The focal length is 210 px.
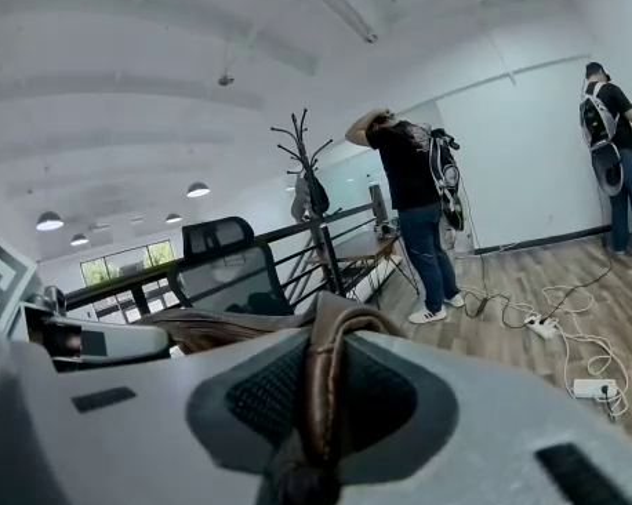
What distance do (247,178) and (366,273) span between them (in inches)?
145.63

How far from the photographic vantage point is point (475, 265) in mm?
2063

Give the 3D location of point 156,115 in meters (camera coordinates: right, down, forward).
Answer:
(-3.069, -2.488, 2.876)

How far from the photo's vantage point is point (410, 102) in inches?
87.48

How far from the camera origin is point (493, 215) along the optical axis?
207.0cm

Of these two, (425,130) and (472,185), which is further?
(472,185)

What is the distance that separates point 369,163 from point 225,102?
312.1 cm

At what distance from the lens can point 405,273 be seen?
244.0cm

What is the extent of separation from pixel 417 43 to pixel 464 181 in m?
2.03

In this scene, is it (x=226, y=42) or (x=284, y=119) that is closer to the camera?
(x=226, y=42)

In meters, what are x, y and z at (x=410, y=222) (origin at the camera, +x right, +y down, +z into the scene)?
(0.651, -0.196, 1.338)

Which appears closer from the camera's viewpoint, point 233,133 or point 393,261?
point 393,261

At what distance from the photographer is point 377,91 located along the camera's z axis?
7.983ft

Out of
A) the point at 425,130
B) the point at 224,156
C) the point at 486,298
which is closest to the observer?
the point at 425,130

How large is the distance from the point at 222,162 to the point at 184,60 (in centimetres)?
253.1

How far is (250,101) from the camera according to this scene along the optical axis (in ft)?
11.58

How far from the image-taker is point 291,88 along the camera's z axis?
3.32 metres

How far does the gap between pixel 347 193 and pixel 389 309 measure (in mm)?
2437

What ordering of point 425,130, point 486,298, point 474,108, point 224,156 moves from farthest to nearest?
point 224,156 > point 474,108 > point 486,298 > point 425,130

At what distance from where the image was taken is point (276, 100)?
3.65 meters

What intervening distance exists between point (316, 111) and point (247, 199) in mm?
2579

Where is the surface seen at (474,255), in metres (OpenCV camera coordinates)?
(2.056, 0.093, 2.322)

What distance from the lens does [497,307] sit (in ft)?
4.24
